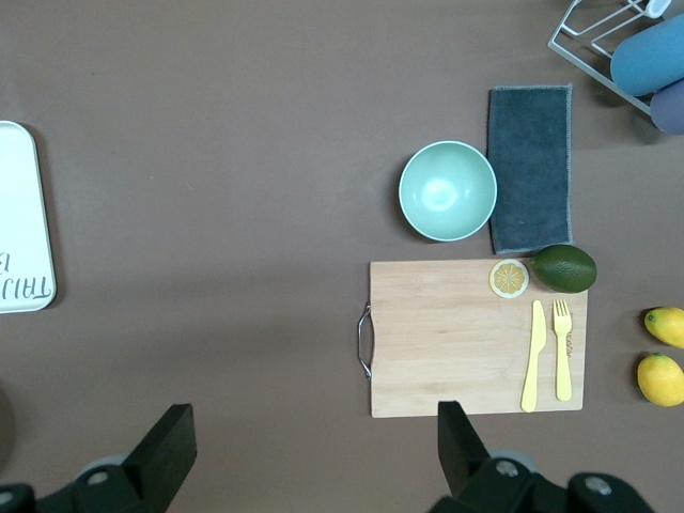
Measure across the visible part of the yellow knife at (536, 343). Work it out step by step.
Physical span ≈ 16.9 cm
Opposite edges: (528, 412), (541, 303)
Span in pixels = √((541 - 528)² + (412 - 303)²) = 110 px
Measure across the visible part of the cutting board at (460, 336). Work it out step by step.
Physical span ≈ 32.2 cm
Opposite edges: (375, 339), (585, 334)
Span in pixels = √((585 - 375)² + (339 - 334)²) = 210 px
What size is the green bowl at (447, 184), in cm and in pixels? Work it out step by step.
Physical span ≈ 13.5 cm
Opposite edges: (447, 141), (447, 241)
Span in pixels = 241 - 141 = 100 px
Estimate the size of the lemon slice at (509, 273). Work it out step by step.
Physical span ≈ 5.7 cm
Opposite edges: (509, 259), (509, 297)
Span in pixels = 297 - 259 = 38 px
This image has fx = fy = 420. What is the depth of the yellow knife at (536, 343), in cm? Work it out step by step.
Depth = focal length · physical span / span in pixels = 420 · 16.9 / 110 = 64.5 cm
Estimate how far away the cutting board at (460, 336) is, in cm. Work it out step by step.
Depth = focal length · physical span / span in pixels = 420 · 32.2 / 210 = 64.4 cm
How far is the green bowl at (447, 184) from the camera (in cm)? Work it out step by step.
Depth = focal length · physical span / span in pixels = 420 · 13.5 / 100 = 56.7 cm
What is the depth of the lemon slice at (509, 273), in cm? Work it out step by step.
Depth = focal length · physical span / span in pixels = 420 · 5.7 / 38 = 63.0 cm
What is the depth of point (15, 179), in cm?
57.0
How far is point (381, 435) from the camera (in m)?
0.633
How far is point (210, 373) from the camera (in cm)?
61.3
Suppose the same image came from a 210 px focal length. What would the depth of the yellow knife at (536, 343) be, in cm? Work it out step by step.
Depth = focal length · physical span / span in pixels = 210 · 16.9 / 110 = 32.3 cm
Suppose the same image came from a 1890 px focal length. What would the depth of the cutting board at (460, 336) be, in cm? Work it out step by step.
Depth = focal length · physical span / span in pixels = 1890 · 32.2 / 210 = 289.8 cm
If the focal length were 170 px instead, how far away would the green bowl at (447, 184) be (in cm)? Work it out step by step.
Depth = focal length · physical span / span in pixels = 170 · 13.5 / 100 = 22.9 cm
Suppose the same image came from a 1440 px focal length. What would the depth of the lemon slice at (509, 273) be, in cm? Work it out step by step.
Depth = focal length · physical span / span in pixels = 1440 · 5.7 / 38 = 216.0 cm
